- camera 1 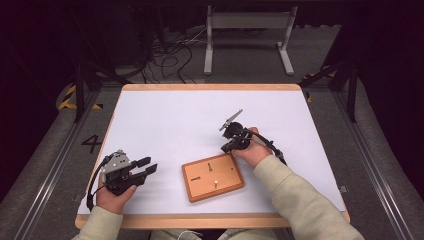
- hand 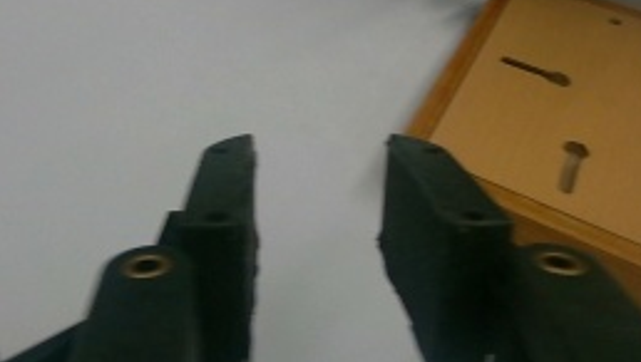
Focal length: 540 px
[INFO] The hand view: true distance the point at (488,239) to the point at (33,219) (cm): 16
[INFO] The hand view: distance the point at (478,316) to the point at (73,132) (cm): 19
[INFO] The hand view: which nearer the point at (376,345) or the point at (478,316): point at (478,316)
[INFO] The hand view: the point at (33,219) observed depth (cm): 18
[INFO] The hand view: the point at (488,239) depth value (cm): 8
